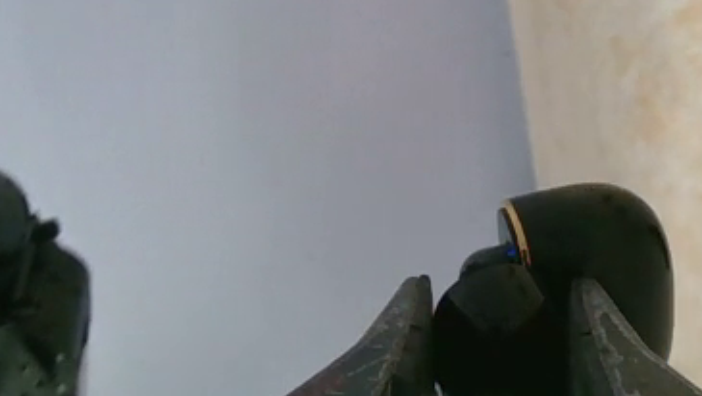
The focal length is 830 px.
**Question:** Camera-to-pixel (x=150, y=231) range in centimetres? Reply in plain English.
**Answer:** 89.5 cm, roughly.

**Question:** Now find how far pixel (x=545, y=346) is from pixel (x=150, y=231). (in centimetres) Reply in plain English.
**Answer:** Straight line: 79.4 cm.

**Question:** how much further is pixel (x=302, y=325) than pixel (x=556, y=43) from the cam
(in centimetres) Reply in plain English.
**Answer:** Roughly 29.1 cm.

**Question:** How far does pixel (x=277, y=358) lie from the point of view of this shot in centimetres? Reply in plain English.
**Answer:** Estimated at 93.3 cm.

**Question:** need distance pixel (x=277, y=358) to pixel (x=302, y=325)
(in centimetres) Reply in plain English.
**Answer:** It comes to 4.6 cm.

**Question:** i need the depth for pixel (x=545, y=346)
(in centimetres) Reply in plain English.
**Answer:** About 13.4 cm from the camera.

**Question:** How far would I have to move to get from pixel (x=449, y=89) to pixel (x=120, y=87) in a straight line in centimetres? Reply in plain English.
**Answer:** Just about 31.6 cm.

